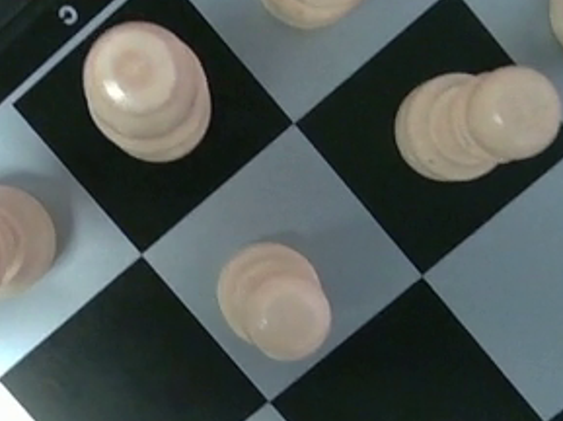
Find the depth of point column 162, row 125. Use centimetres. 8.4cm.
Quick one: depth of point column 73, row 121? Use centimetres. Somewhere near 11.8cm.
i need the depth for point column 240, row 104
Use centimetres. Estimated at 12.1cm.
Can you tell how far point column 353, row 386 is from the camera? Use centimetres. The depth is 12.5cm.
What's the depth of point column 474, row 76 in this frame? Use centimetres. 11.3cm from the camera.
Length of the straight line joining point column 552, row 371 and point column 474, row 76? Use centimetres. 5.0cm or so.
